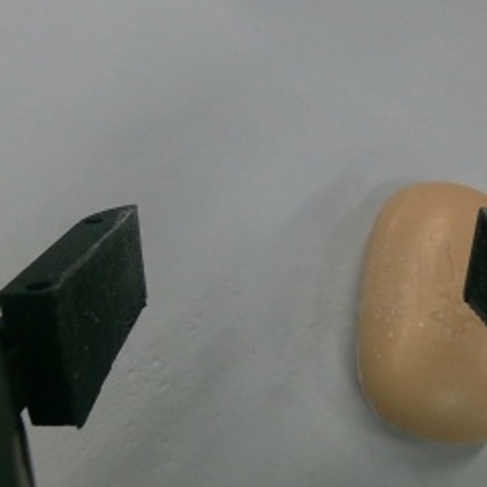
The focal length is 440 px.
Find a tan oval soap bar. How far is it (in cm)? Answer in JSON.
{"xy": [443, 380], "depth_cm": 13.7}
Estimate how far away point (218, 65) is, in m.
0.21
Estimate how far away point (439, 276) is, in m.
0.15
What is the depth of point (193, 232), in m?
0.18
